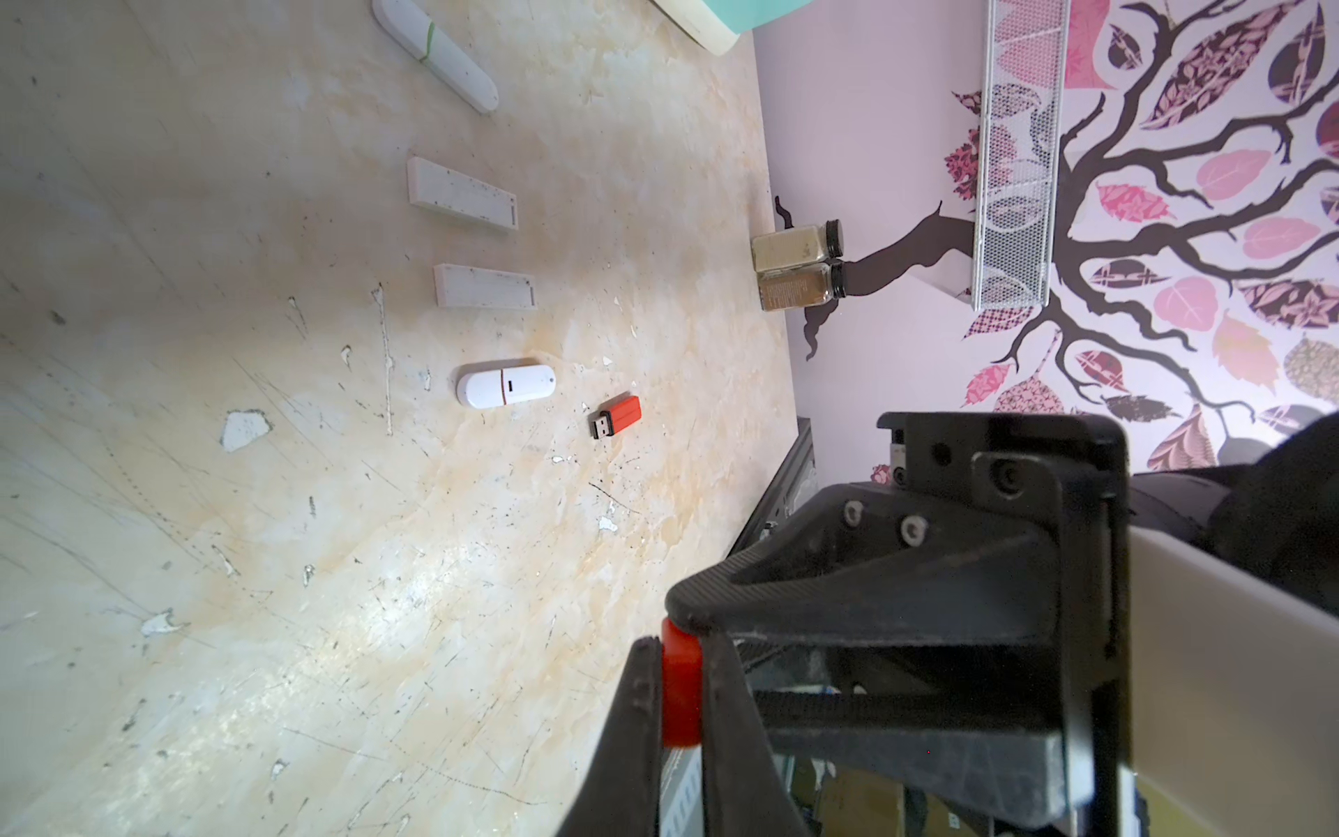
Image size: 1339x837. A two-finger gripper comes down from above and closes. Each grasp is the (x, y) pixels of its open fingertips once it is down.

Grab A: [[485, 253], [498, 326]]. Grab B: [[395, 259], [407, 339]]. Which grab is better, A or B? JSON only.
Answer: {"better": "A", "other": "misses"}

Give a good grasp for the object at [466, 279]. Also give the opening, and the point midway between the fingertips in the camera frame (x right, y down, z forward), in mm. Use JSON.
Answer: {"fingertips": [[483, 249], [492, 331]], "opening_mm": 39, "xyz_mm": [-95, -53, 238]}

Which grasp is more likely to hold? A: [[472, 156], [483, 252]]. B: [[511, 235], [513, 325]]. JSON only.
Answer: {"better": "A", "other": "finger_hits_object"}

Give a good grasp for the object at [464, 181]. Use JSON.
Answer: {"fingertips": [[461, 155], [469, 244]]}

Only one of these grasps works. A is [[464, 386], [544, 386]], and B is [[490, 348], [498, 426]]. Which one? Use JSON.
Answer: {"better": "B", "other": "too_narrow"}

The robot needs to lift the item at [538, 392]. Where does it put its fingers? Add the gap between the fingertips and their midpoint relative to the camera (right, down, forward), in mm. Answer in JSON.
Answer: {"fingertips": [[504, 347], [512, 425]], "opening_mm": 38, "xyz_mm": [-88, -8, 247]}

